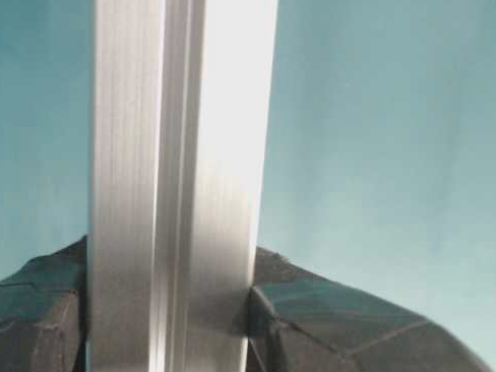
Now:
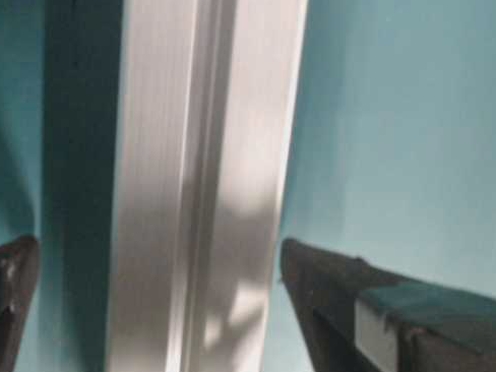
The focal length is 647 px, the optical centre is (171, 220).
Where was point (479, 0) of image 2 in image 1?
[299, 32]
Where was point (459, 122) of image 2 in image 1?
[293, 84]
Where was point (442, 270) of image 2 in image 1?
[289, 152]
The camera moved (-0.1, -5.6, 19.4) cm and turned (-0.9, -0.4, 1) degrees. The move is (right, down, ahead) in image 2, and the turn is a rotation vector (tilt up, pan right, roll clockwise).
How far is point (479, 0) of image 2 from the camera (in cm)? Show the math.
In image 1: (299, 32)
Lens distortion: small
Without the rotation = (299, 32) rotated by (0.9, 0.4, -1) degrees = (301, 18)
Disparity in x = 301 - 479 = -178 px
Pixels from centre = 301 - 171 = 130 px
Depth = (focal length * move right - pixels from centre * move ahead) / disparity = (647 * (-0.1) - 130 * 19.4) / (-178) = (-64.7 - 2522) / (-178) = -2586.7 / (-178) = 14.5 cm
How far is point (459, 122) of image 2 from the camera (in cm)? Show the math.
In image 1: (293, 84)
Lens distortion: small
Without the rotation = (293, 84) rotated by (0.9, 0.4, -1) degrees = (296, 71)
Disparity in x = 296 - 459 = -163 px
Pixels from centre = 296 - 171 = 125 px
Depth = (focal length * move right - pixels from centre * move ahead) / disparity = (647 * (-0.1) - 125 * 19.4) / (-163) = (-64.7 - 2425) / (-163) = -2489.7 / (-163) = 15.3 cm
